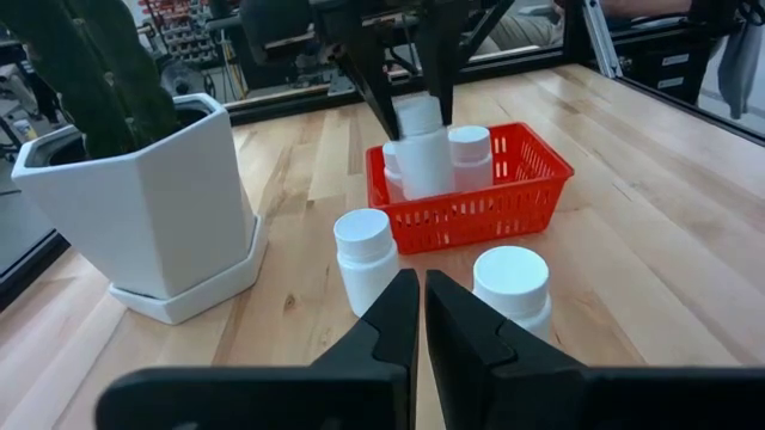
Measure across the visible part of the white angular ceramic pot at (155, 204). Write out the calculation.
Physical size ≈ 13.2 cm
Edges: (69, 241), (242, 186)
Apparent size = sqrt((242 - 69)^2 + (241 - 186)^2) = 182 px
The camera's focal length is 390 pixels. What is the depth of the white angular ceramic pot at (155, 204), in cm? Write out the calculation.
Distance from the camera = focal length * physical size / apparent size = 390 * 13.2 / 182 = 28.3 cm
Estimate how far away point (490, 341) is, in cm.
6.6
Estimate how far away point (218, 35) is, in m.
1.019
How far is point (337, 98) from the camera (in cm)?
71.6
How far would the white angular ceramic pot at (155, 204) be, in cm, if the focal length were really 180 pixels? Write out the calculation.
Distance from the camera = focal length * physical size / apparent size = 180 * 13.2 / 182 = 13.1 cm
